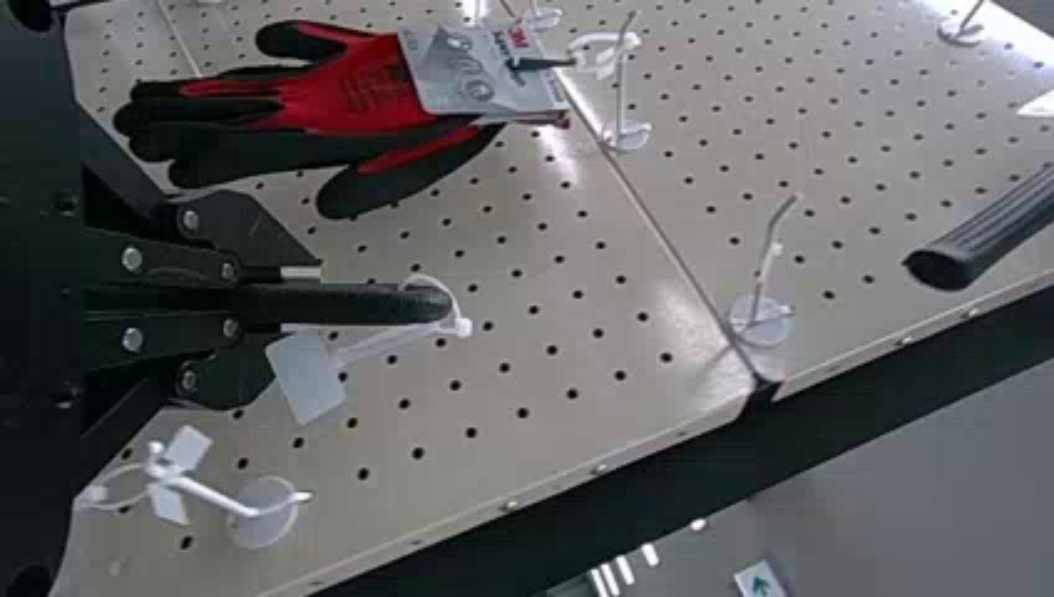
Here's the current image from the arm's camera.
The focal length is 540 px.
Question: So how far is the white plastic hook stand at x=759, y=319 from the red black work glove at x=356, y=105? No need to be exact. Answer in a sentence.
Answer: The straight-line distance between the white plastic hook stand at x=759, y=319 and the red black work glove at x=356, y=105 is 0.25 m.

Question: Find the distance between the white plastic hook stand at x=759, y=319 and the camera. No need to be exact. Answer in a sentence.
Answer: The camera sees the white plastic hook stand at x=759, y=319 at a depth of 0.31 m.

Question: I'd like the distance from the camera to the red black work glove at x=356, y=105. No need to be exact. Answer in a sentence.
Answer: The depth of the red black work glove at x=356, y=105 is 0.28 m.

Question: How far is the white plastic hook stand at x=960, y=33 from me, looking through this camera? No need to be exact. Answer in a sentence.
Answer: The distance between the camera and the white plastic hook stand at x=960, y=33 comes out to 0.46 m.

